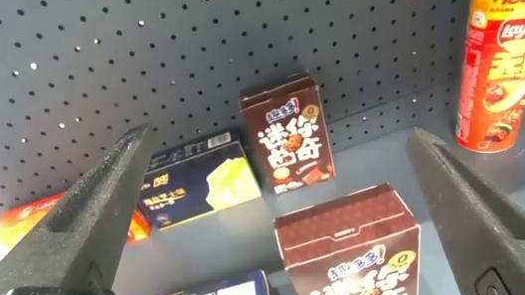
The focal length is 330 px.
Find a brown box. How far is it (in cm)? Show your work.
Location: (348, 239)
Endpoints: (294, 283), (419, 247)
Size in the image = √((419 − 294)² + (283 − 247)²) = 130 px
True size ≈ 8.8 cm
Depth = focal length × true size / size in the image = 330 × 8.8 / 130 = 22.3 cm
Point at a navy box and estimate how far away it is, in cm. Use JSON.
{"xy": [200, 181], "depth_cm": 43.4}
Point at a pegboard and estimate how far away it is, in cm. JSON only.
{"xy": [87, 54], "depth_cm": 34.8}
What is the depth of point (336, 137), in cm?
47.5
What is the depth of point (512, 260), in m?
0.065
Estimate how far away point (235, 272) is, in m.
0.392
